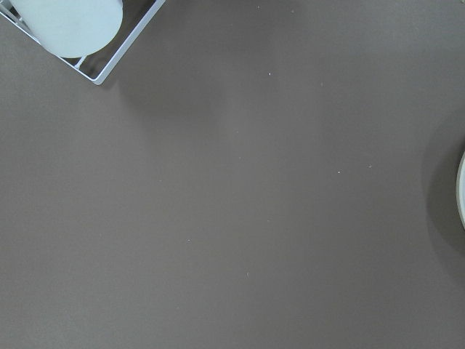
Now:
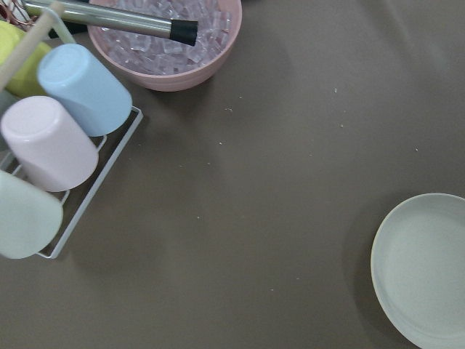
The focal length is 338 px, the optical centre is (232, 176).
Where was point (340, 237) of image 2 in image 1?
[429, 132]
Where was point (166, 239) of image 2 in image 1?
[229, 90]
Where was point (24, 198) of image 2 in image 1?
out of view
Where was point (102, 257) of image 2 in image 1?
[153, 94]
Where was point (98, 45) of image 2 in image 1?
out of view
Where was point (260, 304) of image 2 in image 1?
[322, 184]
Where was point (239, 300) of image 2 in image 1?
[299, 175]
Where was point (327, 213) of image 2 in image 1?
[421, 101]
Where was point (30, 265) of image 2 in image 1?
[70, 86]
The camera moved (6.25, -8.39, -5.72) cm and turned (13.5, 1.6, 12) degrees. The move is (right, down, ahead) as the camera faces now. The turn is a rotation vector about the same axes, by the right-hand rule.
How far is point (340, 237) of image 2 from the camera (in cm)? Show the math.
Same point in image 1: (429, 132)
Lens distortion: small
Without the rotation = (429, 132) rotated by (-13.5, -1.6, -12) degrees = (409, 174)
Shift in x = 409 − 340 = 69 px
Pixels from centre = 409 − 232 = 177 px
Depth = (focal length × move right − pixels from centre × move ahead) ÷ shift = (338 × 6.25 − 177 × (-5.72)) ÷ 69 = (2112.5 − (-1012.44)) ÷ 69 = 3124.94 ÷ 69 = 45.3 cm
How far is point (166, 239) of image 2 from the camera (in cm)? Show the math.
Same point in image 1: (229, 90)
Lens distortion: small
Without the rotation = (229, 90) rotated by (-13.5, -1.6, -12) degrees = (211, 174)
Shift in y = 174 − 239 = -65 px
Pixels from centre = 174 − 176 = -2 px
Depth = (focal length × move down − pixels from centre × move ahead) ÷ shift = (338 × (-8.39) − (-2) × (-5.72)) ÷ (-65) = (-2835.82 − 11.44) ÷ (-65) = -2847.26 ÷ (-65) = 43.8 cm
